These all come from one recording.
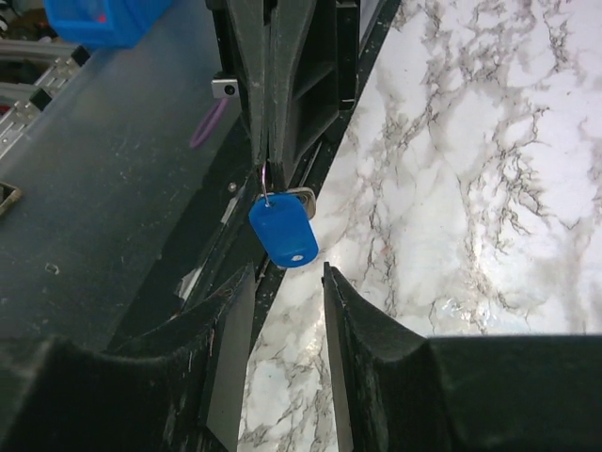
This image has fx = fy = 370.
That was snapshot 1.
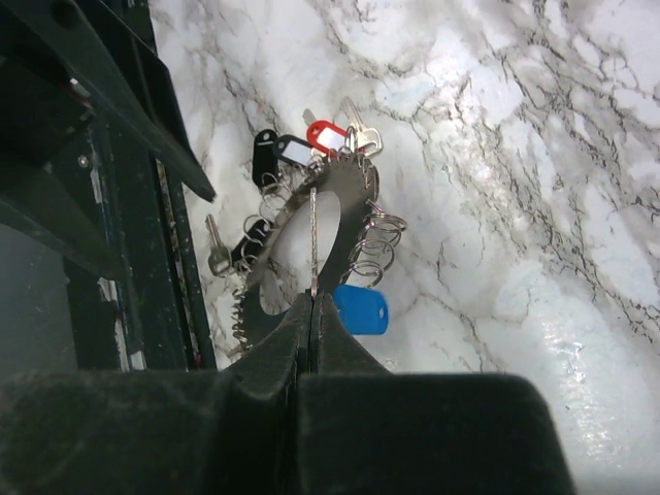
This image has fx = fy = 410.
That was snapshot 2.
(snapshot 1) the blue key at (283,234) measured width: 2.2 centimeters.
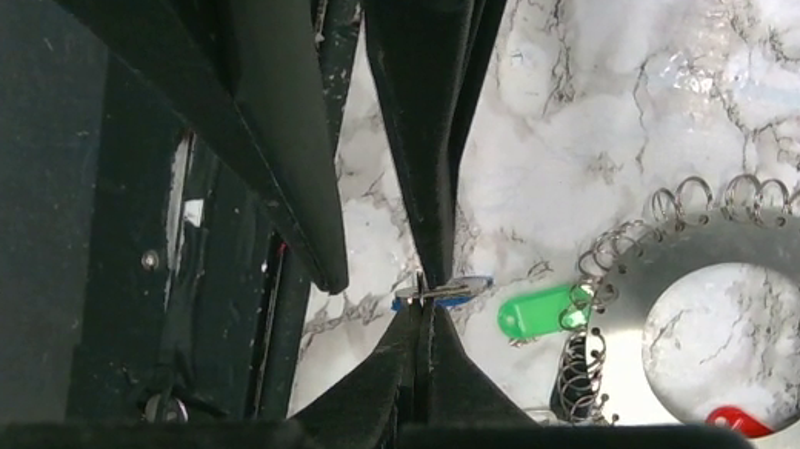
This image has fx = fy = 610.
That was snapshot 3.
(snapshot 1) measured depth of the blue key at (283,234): 14.6 centimeters.
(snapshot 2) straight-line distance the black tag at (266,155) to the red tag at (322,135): 5.0 centimeters.
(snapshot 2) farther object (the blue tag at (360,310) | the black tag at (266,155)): The black tag.
